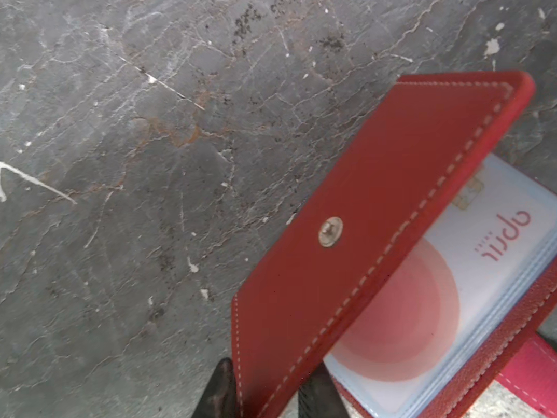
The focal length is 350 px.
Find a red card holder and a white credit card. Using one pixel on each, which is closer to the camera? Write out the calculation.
Red card holder: pixel (392, 221), depth ≈ 7.9 cm
White credit card: pixel (445, 286), depth ≈ 12.3 cm
Comparison: 7.9 < 12.3
Closer to the camera: red card holder
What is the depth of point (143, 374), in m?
0.170
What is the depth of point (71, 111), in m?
0.199
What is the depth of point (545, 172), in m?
0.127
